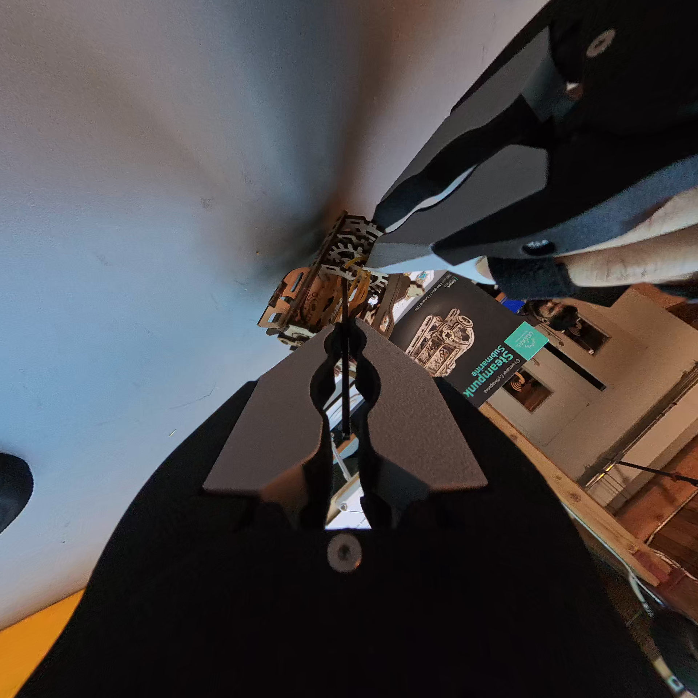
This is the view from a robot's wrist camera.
How much extra depth does the surface at (616, 502) have over the surface at (604, 187)?
=> 3.607 m.
From the camera's point of view, is the dark printed box seen at (464, 340) or the thin black rod seen at (345, 377) farther away?
=> The dark printed box.
I'm checking: the surface at (626, 304) further than 9 m from the camera?
=> Nope.
What's the camera depth reading for the surface at (534, 363)?
=> 4.381 m.
How far does the camera sit from the surface at (291, 205)?
=> 0.159 m.
how about the surface at (124, 111), is it farther than 0.2 m from the camera
=> Nope.
How far from the camera would you say the surface at (576, 351) is?
=> 4.278 m.
Estimate the real-world distance between the dark printed box seen at (464, 340) and the thin black rod seen at (345, 377).
=> 0.345 m.
